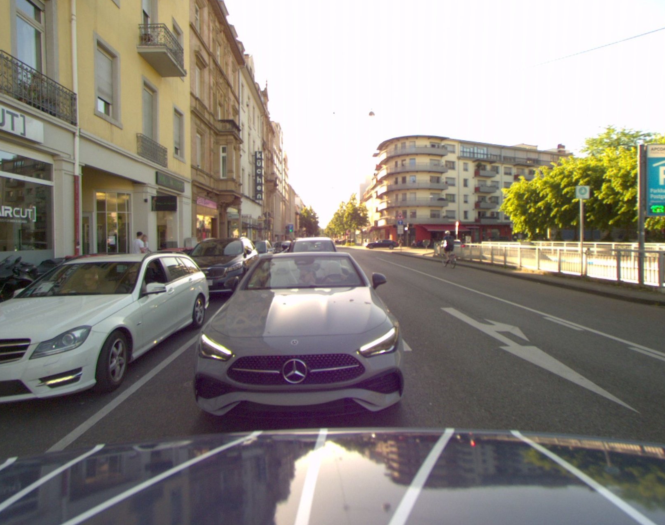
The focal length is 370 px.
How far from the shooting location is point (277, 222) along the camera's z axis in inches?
2194

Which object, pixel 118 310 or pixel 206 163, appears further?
pixel 206 163

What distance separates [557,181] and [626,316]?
25.6 m

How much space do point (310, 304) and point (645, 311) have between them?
8.99m

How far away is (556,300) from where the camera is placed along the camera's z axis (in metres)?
10.1

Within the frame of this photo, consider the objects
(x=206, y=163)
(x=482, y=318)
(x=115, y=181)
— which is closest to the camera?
(x=482, y=318)

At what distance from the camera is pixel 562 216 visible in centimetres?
2929

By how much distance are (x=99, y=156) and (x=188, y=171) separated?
294 inches

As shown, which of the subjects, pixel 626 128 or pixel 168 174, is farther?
pixel 626 128

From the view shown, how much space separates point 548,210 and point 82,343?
110 feet

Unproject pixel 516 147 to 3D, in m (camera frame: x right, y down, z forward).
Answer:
(34.29, -21.47, 69.33)

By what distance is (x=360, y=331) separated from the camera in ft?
11.0

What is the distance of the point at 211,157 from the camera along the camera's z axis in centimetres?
2182

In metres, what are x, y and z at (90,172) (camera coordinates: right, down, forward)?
(-8.67, -3.22, 12.95)

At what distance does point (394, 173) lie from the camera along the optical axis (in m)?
62.6

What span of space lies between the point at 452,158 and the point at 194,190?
53.6m

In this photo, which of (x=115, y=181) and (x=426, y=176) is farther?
(x=426, y=176)

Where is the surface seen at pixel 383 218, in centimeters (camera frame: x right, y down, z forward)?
(983, -860, 7222)

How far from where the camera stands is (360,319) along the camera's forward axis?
3.70m

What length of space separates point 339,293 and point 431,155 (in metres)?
61.2

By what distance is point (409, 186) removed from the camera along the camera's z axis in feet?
196

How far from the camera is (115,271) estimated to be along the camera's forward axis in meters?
5.15

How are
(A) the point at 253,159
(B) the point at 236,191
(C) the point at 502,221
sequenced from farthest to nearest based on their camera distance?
(C) the point at 502,221
(A) the point at 253,159
(B) the point at 236,191
